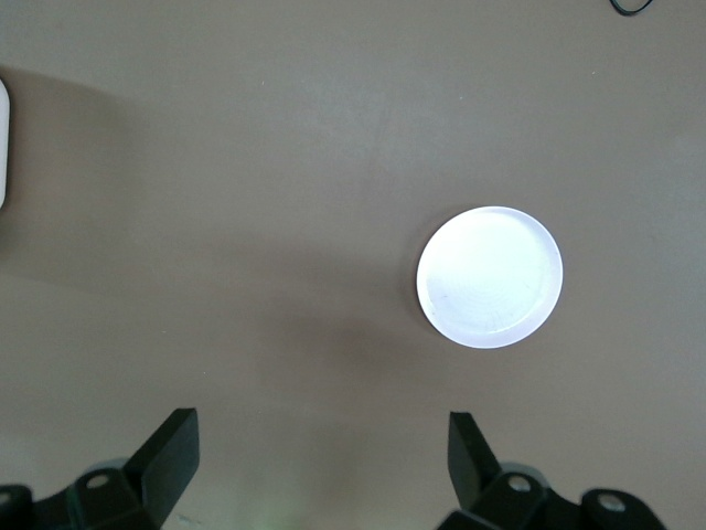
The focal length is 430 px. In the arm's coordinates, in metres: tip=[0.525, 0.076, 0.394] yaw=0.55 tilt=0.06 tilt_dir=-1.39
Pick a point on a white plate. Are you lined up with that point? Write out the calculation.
White plate: pixel (491, 271)
Where the gripper would land: (350, 260)
Offset right in the picture ≈ 0.182 m
Offset up in the picture ≈ -0.014 m
Picture right, in the arm's axes = (cos(yaw), sin(yaw)) = (cos(0.55), sin(0.55)) = (0.853, 0.523)
Picture up, in the arm's axes = (-sin(yaw), cos(yaw)) = (-0.523, 0.853)
Move = offset right × picture right + offset up × picture up = 0.182 × (0.853, 0.523) + (-0.014) × (-0.523, 0.853) = (0.163, 0.083) m
Goal = tip + move = (0.525, 0.076) + (0.163, 0.083) = (0.688, 0.159) m
Distance to move = √(0.163² + 0.083²) = 0.183 m
Lined up (within 0.02 m)? 0.183 ≥ 0.02, so no
